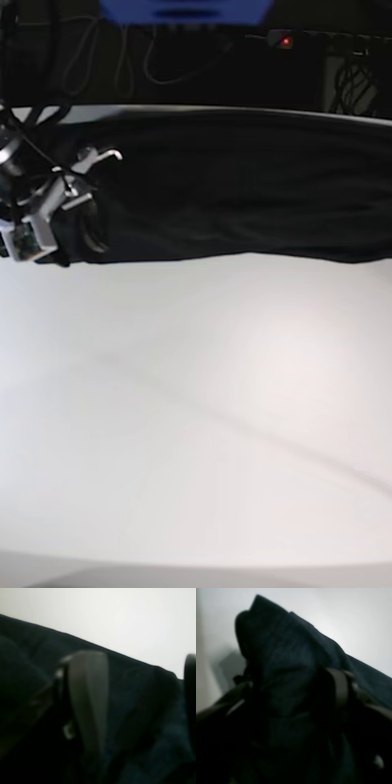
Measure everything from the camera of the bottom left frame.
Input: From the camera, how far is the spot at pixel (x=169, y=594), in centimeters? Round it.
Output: It's about 21 cm away.
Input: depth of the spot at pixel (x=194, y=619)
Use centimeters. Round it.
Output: Depth: 19 cm.
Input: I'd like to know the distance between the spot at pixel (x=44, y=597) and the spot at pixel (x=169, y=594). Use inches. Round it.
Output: Just about 4 in.
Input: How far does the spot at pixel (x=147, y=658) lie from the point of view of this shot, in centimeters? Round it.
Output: 19 cm from the camera.
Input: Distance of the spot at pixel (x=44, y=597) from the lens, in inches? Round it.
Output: Somewhere near 9 in.
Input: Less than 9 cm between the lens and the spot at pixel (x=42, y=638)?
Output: No.
